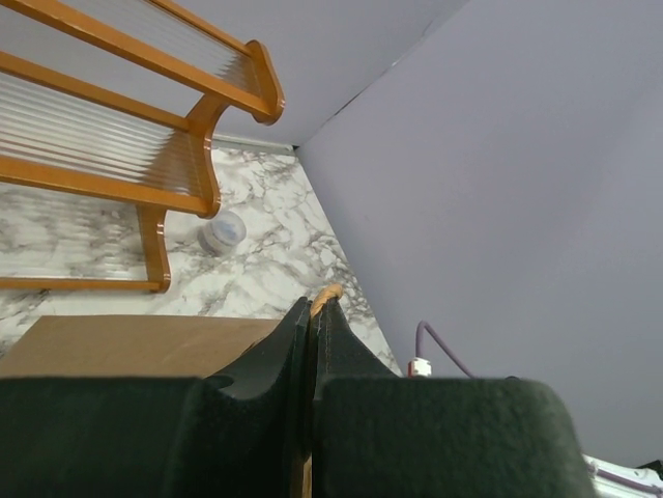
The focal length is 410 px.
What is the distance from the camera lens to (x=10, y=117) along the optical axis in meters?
0.376

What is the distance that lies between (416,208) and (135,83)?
1.935 ft

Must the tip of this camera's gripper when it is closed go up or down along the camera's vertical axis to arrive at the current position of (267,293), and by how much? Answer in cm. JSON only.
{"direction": "down", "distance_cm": 5.0}

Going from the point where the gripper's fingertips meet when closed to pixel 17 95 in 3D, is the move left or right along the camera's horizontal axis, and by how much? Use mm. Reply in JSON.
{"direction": "left", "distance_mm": 297}

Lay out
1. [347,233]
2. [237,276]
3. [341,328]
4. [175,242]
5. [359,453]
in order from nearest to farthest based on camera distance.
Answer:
[359,453], [341,328], [175,242], [237,276], [347,233]

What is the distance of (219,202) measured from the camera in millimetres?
488

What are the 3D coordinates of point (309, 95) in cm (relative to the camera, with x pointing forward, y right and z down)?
(86.2, -5.6, -33.7)

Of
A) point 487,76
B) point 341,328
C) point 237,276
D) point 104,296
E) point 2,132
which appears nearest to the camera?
point 341,328

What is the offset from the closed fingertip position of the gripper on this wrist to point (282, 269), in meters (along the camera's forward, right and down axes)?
(0.633, -0.095, 0.010)

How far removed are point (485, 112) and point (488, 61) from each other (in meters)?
0.097

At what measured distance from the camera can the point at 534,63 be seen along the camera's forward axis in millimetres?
752

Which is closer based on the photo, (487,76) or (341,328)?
(341,328)

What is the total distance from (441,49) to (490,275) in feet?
1.577

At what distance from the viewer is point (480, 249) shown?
840mm

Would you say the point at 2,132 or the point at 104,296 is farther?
the point at 104,296

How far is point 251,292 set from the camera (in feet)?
2.284

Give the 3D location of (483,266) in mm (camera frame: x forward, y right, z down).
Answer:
(839, 306, 24)

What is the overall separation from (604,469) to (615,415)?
1.055 ft

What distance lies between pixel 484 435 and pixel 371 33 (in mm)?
849

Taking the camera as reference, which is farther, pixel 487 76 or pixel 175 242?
pixel 487 76

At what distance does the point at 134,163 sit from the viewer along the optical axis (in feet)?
1.490

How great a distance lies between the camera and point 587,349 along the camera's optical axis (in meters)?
0.749

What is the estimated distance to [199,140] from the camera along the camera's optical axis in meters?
0.508

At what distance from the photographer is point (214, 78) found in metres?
0.381

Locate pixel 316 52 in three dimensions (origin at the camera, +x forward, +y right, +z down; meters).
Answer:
(0.740, -0.035, -0.370)

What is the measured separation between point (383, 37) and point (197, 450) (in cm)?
88.6

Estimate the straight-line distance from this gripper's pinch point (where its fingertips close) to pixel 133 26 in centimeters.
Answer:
37.0
